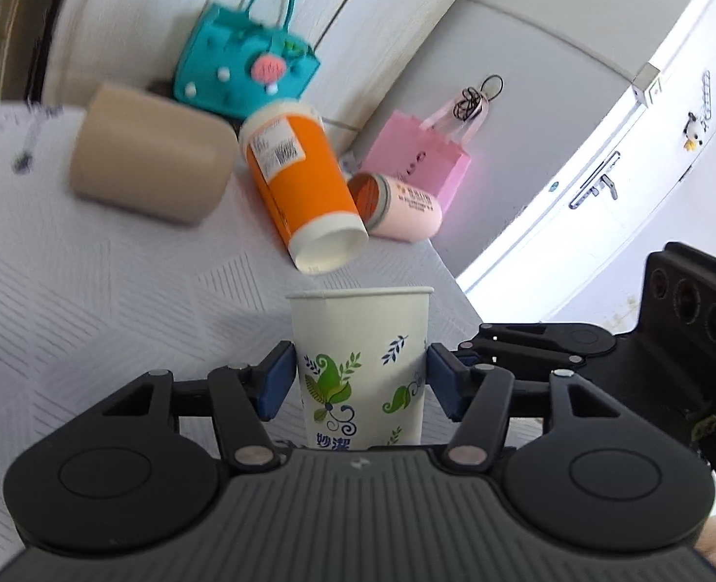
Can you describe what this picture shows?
A black gripper holds a patterned paper cup over a pale surface, with various containers and two small bags behind it and a white door in the background.
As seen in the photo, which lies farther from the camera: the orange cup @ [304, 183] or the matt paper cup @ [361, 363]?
The orange cup
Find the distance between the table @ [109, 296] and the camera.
Roughly 166 millimeters
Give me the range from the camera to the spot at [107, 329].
Roughly 155 millimeters
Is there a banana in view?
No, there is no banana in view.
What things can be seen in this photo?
Gripper, cups, a pink can-like container, a beige cylinder, teal and pink bags, a door
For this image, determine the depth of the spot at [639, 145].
Roughly 747 millimeters
